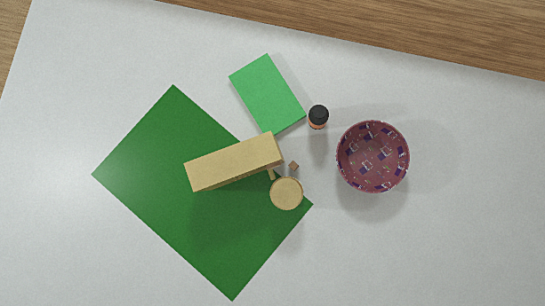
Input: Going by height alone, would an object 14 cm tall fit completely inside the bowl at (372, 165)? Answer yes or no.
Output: no
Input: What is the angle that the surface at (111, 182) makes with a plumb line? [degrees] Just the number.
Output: 90
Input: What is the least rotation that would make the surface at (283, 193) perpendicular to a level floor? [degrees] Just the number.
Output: 90
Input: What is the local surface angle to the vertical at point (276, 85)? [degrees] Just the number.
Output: 90
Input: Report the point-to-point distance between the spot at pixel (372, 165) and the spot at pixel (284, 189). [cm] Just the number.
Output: 25
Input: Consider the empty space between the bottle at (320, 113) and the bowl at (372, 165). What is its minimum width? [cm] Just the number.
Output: 5
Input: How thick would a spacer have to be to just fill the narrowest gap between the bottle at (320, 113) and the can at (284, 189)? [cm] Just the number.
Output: 13
